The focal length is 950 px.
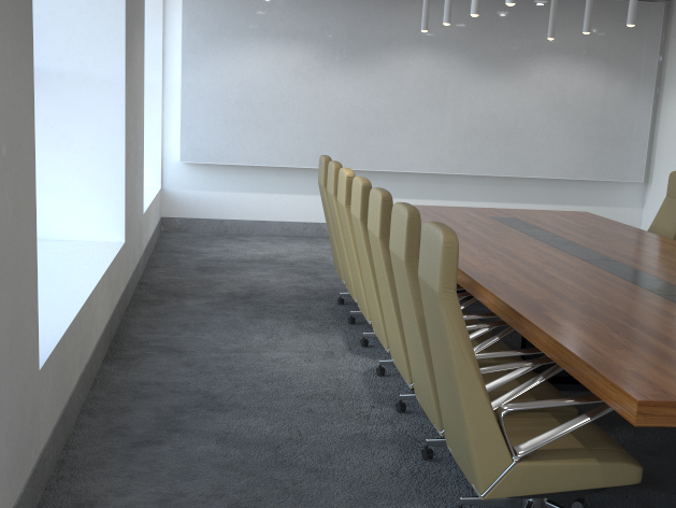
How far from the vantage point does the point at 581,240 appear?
306 inches

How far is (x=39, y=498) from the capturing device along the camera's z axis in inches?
174

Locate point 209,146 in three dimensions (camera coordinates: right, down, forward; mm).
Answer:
(-1749, -1442, 13038)

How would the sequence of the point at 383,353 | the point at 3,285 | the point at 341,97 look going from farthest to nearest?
the point at 341,97 > the point at 383,353 > the point at 3,285

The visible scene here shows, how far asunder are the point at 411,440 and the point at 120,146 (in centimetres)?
408

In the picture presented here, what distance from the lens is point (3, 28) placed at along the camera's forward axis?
363 centimetres

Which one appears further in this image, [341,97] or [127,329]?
[341,97]

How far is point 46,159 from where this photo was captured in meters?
8.17

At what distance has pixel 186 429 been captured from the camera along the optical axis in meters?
5.47

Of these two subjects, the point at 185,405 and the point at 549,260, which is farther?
the point at 549,260

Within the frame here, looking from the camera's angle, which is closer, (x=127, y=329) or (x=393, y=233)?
(x=393, y=233)

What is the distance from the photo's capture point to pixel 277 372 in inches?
265

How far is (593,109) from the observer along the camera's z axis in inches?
534

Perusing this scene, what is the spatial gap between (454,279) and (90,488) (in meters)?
2.08

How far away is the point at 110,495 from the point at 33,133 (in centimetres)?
172

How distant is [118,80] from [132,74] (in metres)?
0.68

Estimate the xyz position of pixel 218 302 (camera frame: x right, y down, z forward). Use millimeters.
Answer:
(-1118, 460, 8918)

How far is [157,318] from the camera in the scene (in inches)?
323

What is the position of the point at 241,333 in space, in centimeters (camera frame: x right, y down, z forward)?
(-80, 65, 782)

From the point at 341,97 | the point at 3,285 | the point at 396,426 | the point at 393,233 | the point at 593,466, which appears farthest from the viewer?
the point at 341,97

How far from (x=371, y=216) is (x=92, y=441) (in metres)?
2.08

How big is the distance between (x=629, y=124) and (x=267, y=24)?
5275 millimetres

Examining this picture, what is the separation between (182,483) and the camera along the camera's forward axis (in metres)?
4.70
